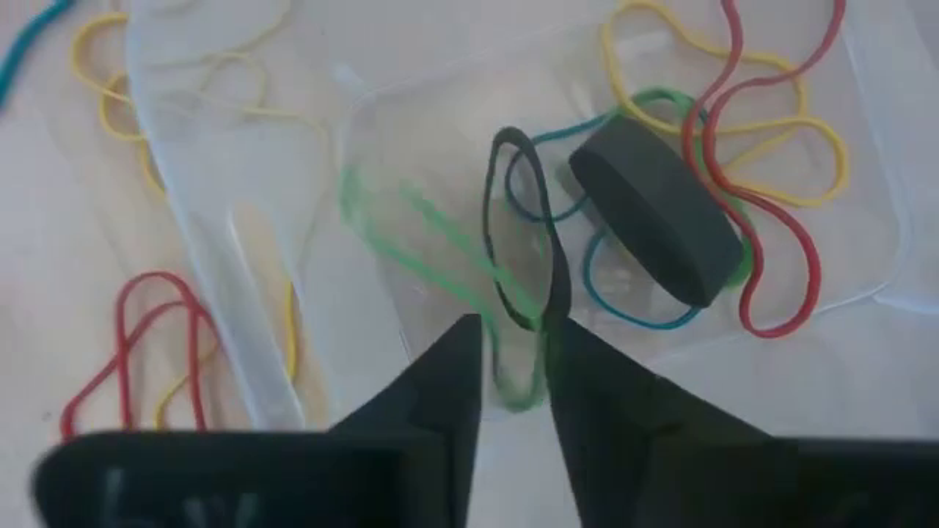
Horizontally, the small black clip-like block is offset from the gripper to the right.
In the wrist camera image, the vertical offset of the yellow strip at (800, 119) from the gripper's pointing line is 0.05 metres up.
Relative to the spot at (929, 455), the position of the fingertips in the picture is higher.
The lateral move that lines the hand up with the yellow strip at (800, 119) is 0.10 metres right.
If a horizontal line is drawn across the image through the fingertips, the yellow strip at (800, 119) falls above it.
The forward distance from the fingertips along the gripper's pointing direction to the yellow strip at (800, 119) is 0.06 metres.
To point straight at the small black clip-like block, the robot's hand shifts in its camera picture up.
